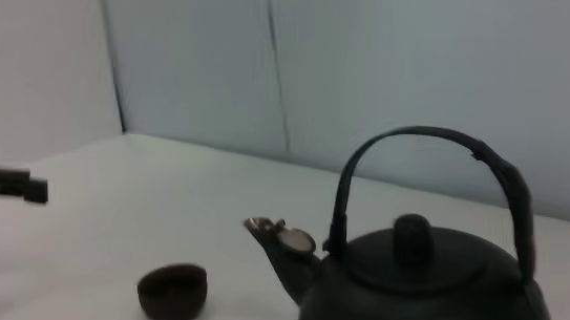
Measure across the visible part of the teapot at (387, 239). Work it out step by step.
Real span ≈ 16.7 cm
Opposite edges: (256, 239), (533, 239)
Apparent span = 533 - 256 = 277 px
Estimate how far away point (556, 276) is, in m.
0.486
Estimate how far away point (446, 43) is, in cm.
62.8
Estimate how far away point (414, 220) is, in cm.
34.4
